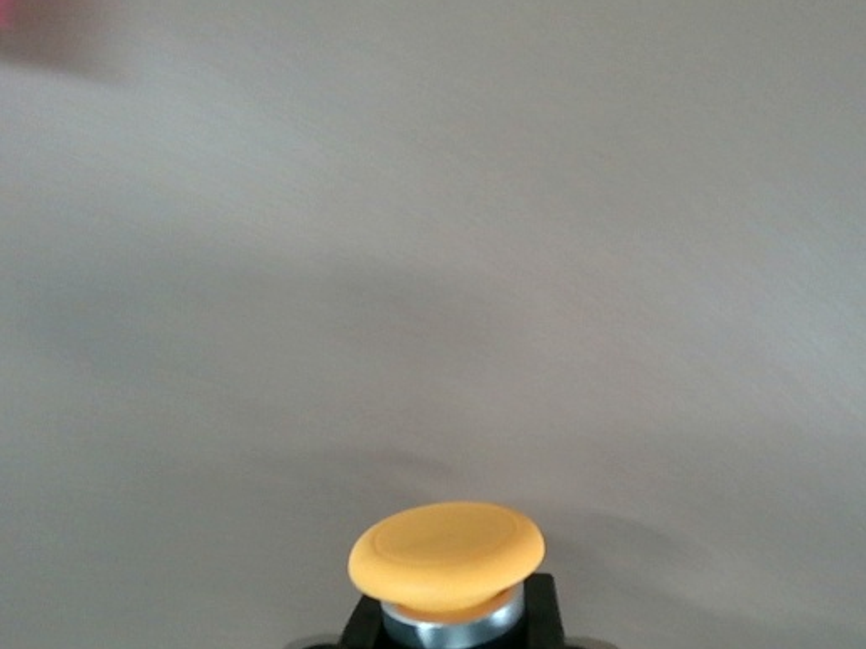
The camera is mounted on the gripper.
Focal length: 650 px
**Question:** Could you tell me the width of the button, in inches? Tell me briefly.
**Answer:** The estimated width of the button is 1.4 inches.

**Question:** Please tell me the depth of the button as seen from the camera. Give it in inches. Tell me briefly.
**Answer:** The z-distance from the camera to the button is 4.6 inches.

